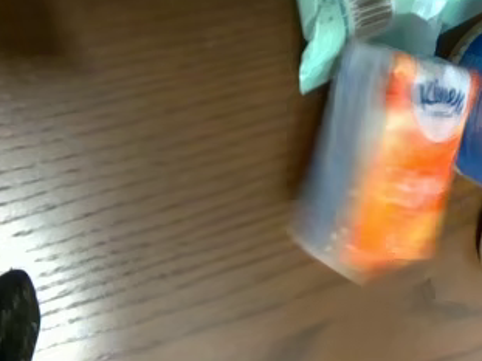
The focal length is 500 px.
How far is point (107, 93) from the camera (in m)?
0.15
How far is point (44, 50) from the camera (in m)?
0.14
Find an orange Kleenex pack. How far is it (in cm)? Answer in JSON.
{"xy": [382, 172], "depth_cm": 16.3}
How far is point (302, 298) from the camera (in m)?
0.20
